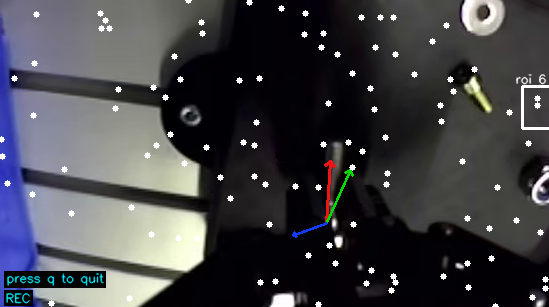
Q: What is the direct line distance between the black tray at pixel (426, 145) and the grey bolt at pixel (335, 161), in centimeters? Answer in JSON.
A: {"answer_cm": 4}
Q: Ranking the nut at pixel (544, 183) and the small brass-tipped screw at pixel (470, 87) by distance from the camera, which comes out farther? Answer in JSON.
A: {"answer": "nut"}
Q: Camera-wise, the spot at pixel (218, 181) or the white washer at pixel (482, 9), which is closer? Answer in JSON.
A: {"answer": "white washer at pixel (482, 9)"}
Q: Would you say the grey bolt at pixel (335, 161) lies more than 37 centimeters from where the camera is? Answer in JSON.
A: {"answer": false}
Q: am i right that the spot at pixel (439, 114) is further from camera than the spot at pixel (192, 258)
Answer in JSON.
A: {"answer": false}
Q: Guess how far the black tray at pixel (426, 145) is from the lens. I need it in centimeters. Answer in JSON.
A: {"answer_cm": 18}
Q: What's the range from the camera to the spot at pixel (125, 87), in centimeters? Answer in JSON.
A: {"answer_cm": 17}
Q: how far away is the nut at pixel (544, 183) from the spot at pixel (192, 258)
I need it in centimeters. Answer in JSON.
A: {"answer_cm": 17}
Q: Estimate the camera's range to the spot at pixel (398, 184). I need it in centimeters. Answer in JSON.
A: {"answer_cm": 19}
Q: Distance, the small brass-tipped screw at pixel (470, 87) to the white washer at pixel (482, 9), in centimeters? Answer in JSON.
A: {"answer_cm": 3}
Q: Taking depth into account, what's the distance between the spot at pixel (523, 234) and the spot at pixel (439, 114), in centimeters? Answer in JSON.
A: {"answer_cm": 10}
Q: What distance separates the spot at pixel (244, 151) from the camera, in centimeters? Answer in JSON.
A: {"answer_cm": 18}
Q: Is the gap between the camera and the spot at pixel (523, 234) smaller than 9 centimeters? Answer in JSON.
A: {"answer": false}
